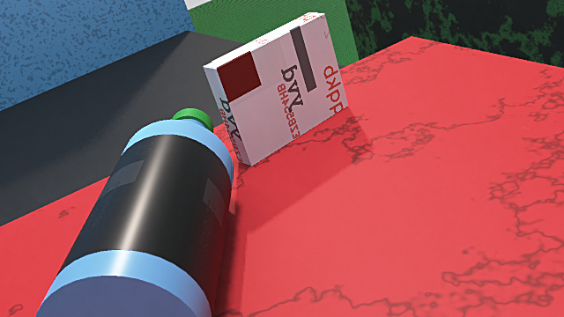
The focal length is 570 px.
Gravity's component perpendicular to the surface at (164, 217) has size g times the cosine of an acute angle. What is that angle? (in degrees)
39°

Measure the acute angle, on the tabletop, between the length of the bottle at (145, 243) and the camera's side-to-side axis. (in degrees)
90°

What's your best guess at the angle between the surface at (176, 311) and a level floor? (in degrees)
90°

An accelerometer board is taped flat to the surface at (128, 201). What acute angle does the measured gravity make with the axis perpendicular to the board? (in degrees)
8°

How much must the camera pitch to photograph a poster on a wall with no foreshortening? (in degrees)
27°

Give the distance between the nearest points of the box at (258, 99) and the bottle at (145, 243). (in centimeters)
0.7 cm

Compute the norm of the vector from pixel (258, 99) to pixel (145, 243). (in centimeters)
17.9 cm

